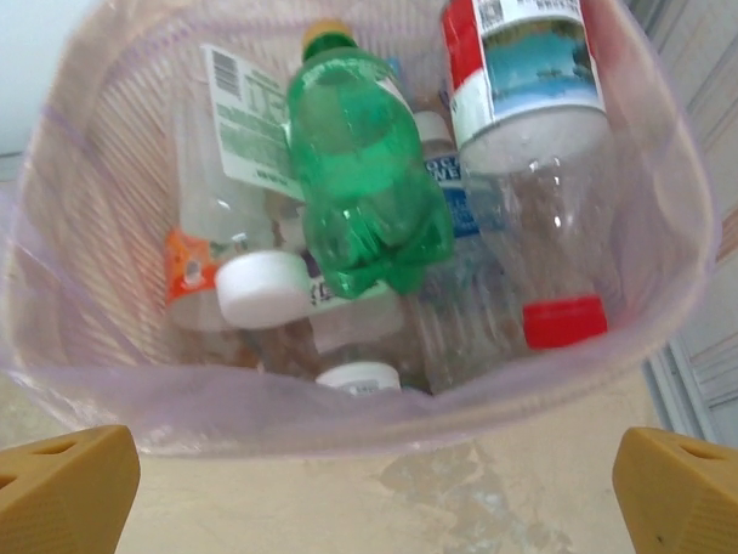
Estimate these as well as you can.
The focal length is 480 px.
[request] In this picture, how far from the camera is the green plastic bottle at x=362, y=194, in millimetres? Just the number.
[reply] 190
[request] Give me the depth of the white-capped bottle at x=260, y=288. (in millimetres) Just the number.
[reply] 200
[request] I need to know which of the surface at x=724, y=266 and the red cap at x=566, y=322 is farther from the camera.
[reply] surface at x=724, y=266
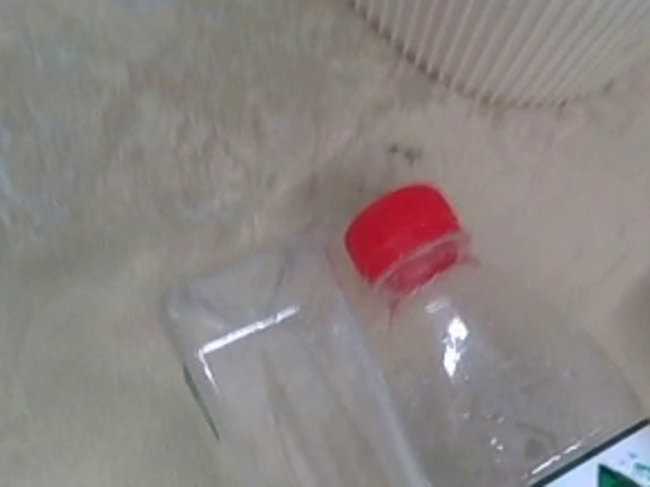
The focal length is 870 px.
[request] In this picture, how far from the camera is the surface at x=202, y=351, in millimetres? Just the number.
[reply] 256
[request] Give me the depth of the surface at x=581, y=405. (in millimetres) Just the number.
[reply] 207
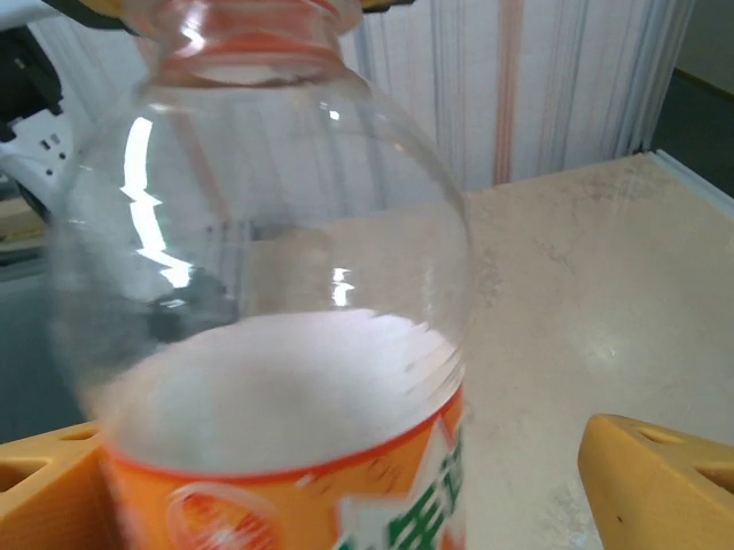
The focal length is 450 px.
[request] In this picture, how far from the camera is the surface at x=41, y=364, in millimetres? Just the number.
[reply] 628
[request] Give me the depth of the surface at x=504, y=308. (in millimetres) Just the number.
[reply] 581
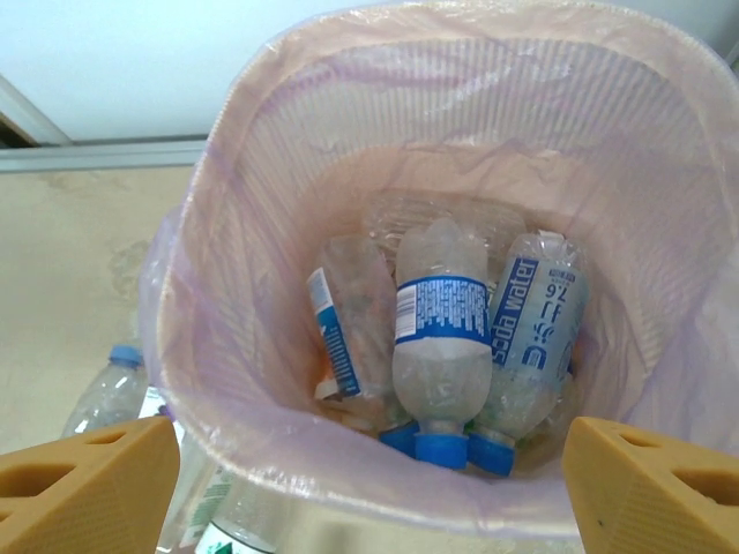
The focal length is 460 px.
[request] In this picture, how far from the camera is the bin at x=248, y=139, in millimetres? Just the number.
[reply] 248
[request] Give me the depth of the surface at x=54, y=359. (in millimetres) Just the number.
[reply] 526
